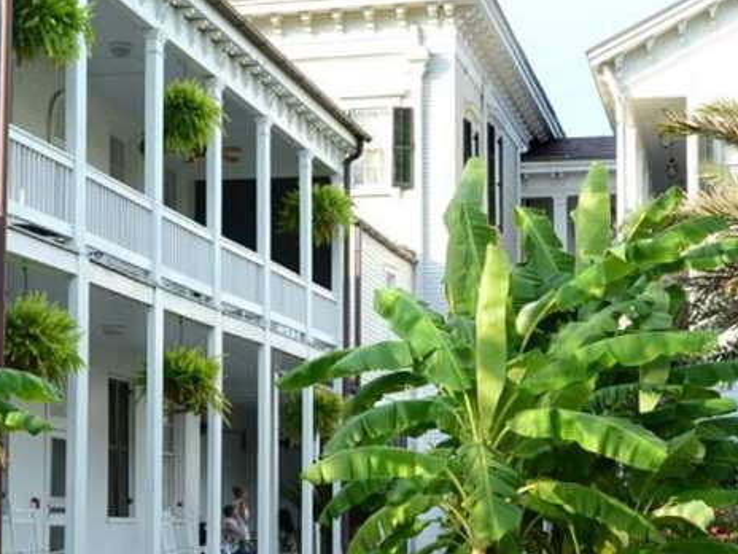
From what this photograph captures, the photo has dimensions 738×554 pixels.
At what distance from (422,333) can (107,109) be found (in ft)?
40.1

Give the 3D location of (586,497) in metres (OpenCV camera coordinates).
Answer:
(1.43, 1.45, 11.60)

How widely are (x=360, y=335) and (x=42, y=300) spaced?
13157 mm

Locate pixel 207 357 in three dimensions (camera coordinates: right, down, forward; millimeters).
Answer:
(-1904, 948, 20738)

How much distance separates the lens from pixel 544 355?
11.9 meters

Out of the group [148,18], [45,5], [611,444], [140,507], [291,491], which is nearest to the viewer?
[611,444]

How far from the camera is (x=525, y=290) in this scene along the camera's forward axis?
13.3m

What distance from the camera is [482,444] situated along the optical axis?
1179 cm

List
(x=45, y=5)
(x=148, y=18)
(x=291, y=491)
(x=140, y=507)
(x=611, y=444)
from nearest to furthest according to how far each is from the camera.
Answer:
(x=611, y=444)
(x=45, y=5)
(x=148, y=18)
(x=140, y=507)
(x=291, y=491)

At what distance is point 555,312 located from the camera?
13.3m

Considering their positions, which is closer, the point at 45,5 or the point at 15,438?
the point at 45,5

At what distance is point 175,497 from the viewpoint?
2615 centimetres

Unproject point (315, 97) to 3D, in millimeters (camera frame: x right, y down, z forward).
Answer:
(-776, -2604, 25705)

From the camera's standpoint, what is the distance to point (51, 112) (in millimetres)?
20686

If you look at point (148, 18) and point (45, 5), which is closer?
point (45, 5)

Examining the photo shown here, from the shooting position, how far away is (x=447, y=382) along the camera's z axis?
11912 mm

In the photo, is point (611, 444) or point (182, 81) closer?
point (611, 444)

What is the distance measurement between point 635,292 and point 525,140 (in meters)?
30.3

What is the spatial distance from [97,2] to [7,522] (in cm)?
559

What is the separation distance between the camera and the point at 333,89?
34874mm

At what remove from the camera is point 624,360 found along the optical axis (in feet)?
38.1

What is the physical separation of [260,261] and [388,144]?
11022 millimetres

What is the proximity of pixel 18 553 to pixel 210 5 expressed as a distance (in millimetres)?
7063
